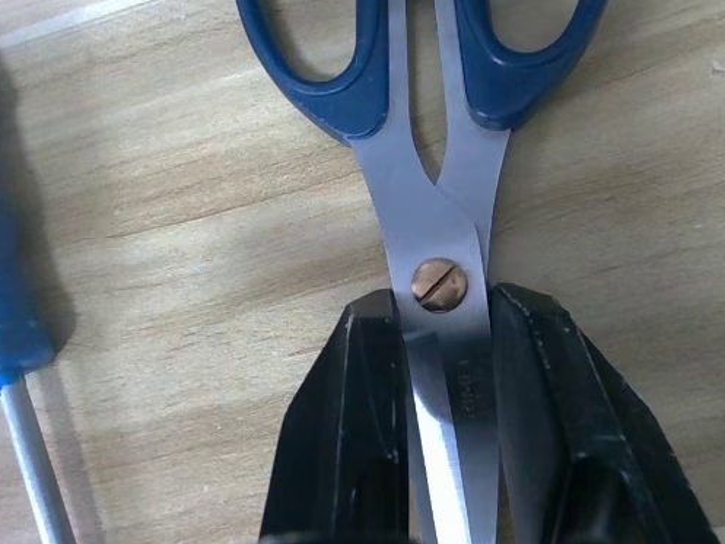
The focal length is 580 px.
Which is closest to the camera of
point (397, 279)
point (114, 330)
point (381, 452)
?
point (381, 452)

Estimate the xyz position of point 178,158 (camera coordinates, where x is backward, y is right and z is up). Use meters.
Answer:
(-0.128, -0.040, 0.025)

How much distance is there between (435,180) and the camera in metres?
0.11

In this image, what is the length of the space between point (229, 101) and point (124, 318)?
52mm

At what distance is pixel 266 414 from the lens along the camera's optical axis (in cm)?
11.8

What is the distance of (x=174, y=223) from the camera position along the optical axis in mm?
127

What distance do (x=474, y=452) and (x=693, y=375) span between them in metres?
0.04

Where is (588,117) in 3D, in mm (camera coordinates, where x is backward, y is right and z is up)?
(-111, 45, 31)

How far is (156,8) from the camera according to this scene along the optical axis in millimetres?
132

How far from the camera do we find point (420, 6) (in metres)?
0.12

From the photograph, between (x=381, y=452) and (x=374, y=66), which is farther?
(x=374, y=66)

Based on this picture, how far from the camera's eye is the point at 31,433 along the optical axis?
0.12 meters

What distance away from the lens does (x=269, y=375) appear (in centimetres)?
11.9

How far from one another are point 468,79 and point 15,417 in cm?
11.0

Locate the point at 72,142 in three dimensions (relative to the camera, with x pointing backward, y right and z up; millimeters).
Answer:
(-133, -66, 30)

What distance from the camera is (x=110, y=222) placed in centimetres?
12.9

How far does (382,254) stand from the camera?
0.12 meters

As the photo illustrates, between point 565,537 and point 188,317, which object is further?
point 188,317

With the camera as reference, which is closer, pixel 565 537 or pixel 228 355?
pixel 565 537

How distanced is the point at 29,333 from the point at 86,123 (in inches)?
1.92

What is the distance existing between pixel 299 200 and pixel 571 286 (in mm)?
57

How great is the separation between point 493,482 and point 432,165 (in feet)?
0.20

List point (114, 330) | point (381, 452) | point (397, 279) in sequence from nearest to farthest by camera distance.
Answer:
1. point (381, 452)
2. point (397, 279)
3. point (114, 330)
